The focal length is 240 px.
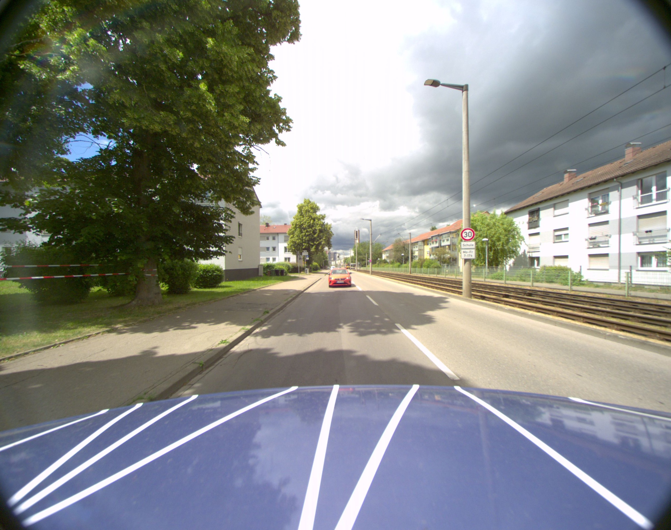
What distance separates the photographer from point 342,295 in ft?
43.4

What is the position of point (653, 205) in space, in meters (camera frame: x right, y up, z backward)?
(22.67, 4.42, -16.87)

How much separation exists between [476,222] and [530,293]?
1682 cm

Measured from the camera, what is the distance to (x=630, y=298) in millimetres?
10635

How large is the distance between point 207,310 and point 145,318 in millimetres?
1859

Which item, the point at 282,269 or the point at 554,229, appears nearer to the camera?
the point at 554,229

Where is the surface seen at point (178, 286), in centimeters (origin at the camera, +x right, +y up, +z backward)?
(-841, -103, -1251)

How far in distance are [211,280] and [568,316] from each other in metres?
17.9

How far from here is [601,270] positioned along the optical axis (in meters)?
20.2

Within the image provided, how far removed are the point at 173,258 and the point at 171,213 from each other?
8.04 feet

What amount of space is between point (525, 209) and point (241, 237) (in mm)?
33527

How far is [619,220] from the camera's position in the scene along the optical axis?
743 inches

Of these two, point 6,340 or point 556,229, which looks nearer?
point 6,340

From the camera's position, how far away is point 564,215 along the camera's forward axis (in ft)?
77.4

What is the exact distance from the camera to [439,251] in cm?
4539

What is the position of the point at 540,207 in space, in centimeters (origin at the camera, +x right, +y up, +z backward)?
(2295, 677, -2652)

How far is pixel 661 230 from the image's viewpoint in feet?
54.1

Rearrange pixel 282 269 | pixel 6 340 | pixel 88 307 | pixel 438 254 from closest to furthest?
pixel 6 340
pixel 88 307
pixel 282 269
pixel 438 254

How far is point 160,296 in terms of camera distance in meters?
8.70

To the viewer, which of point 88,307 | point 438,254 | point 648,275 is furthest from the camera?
point 438,254

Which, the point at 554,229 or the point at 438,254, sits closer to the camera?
the point at 554,229

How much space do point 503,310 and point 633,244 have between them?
63.6 feet

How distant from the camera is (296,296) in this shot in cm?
1270
